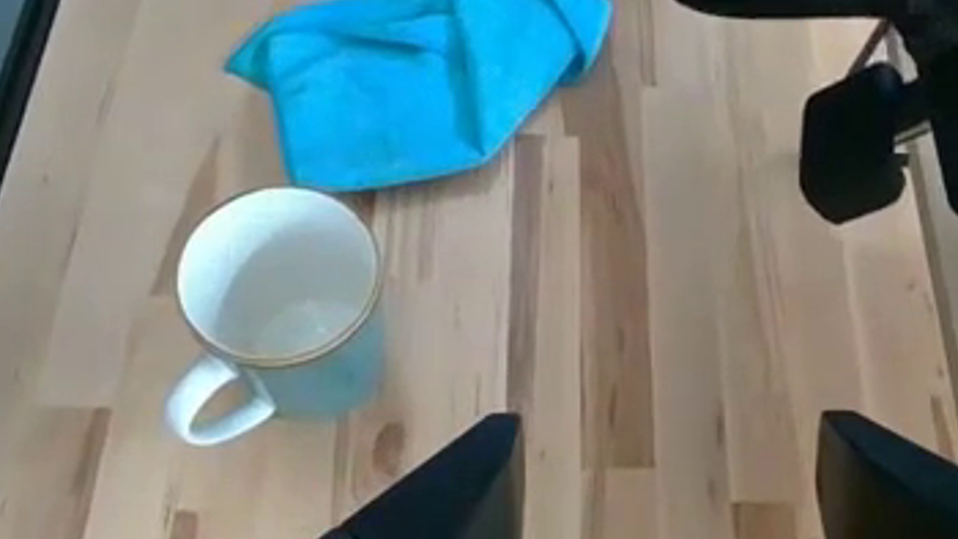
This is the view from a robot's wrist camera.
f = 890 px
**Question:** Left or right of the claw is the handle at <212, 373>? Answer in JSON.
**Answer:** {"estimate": "left"}

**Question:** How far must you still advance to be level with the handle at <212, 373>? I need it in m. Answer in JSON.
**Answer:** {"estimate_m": 0.278}

